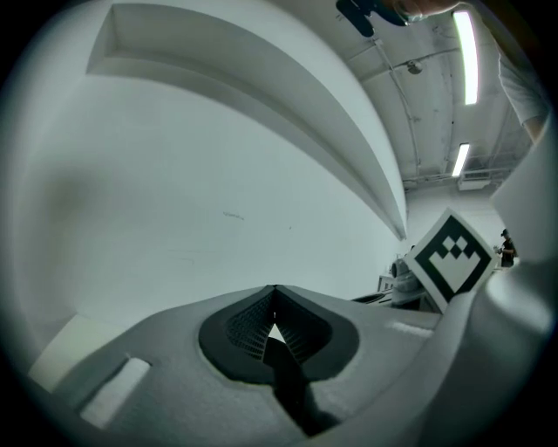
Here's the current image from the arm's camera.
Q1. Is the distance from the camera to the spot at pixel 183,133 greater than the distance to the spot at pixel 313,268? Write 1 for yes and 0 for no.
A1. 0

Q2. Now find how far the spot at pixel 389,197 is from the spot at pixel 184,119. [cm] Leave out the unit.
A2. 138.3

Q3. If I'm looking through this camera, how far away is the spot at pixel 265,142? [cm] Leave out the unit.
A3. 34.3

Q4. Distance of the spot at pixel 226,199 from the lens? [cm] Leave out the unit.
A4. 27.8

